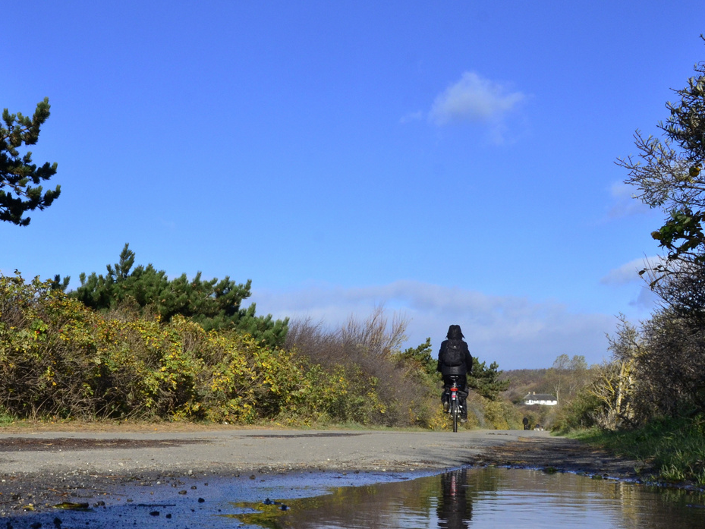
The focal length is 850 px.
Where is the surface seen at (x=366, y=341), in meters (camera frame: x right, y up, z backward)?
(0.62, -3.55, -39.44)

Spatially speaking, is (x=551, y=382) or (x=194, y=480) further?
(x=551, y=382)

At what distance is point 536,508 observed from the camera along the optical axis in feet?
21.1

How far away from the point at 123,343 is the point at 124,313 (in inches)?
200

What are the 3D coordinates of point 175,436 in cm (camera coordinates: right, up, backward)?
(-289, -282, -1357)

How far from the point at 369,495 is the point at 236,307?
2652cm

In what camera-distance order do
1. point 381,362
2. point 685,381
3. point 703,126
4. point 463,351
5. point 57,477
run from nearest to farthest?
point 57,477 < point 703,126 < point 685,381 < point 463,351 < point 381,362

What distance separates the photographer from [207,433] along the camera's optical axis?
1536cm

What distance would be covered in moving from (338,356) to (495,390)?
98.3 feet

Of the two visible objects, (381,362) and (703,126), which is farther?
(381,362)

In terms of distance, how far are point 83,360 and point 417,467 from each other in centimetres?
823

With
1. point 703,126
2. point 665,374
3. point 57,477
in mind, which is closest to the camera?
point 57,477

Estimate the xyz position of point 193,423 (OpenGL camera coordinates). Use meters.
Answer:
(-3.67, -3.67, -19.27)

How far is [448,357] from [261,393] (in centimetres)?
519

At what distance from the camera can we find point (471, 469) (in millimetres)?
10395

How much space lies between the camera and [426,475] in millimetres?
9182

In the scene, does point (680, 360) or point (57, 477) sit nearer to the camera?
point (57, 477)

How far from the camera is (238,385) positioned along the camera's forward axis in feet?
72.3

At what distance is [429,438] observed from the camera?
17106 millimetres

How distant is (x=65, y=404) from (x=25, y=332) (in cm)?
239

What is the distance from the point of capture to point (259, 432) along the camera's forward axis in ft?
53.9

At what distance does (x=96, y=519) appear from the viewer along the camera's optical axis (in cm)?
479

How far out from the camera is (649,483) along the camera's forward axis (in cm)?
872
